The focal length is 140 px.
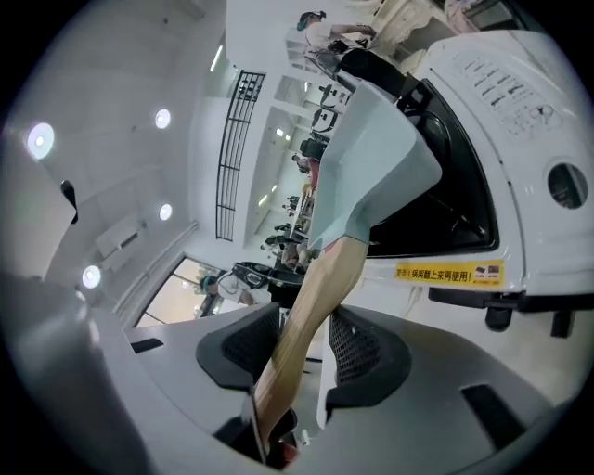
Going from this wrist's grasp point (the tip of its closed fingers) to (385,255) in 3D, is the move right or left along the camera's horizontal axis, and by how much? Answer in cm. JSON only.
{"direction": "right", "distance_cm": 8.7}

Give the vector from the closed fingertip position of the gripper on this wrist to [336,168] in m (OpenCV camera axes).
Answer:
(0.070, -0.180, 0.136)

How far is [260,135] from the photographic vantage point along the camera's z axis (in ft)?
10.437

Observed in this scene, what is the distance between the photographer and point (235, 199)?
4.227 m

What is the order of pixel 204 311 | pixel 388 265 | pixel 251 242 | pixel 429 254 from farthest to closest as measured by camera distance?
1. pixel 251 242
2. pixel 204 311
3. pixel 388 265
4. pixel 429 254

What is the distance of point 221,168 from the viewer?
11.930ft

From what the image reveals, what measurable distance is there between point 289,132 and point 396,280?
547.0cm

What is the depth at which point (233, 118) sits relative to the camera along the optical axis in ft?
9.431

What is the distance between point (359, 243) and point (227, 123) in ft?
15.342

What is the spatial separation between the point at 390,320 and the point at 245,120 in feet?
14.831

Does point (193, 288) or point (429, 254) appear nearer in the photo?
point (429, 254)

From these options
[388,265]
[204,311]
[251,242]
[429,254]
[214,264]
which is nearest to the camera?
[429,254]

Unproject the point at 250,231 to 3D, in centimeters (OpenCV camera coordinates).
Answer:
(-201.5, -20.2, 523.4)

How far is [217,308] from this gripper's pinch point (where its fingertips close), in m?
4.719

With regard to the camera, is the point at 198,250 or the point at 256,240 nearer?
the point at 198,250

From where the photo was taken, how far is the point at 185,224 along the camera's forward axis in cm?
431.3

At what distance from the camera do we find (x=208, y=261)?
4214 millimetres

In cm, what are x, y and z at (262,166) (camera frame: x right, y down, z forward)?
(-123.1, -216.0, 396.6)

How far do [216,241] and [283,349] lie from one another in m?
5.744

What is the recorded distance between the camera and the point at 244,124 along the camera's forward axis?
300.1 cm

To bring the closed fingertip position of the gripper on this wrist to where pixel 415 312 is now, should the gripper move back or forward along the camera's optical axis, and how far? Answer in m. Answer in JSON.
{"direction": "forward", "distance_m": 0.027}

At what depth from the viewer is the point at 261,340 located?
0.240 feet

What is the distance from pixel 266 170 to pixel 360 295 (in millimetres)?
4827

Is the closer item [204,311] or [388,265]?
[388,265]

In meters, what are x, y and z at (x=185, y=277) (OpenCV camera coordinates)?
(-3.798, 1.338, 3.684)

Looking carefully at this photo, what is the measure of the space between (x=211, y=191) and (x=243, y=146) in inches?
72.61

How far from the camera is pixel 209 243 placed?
4.663 m
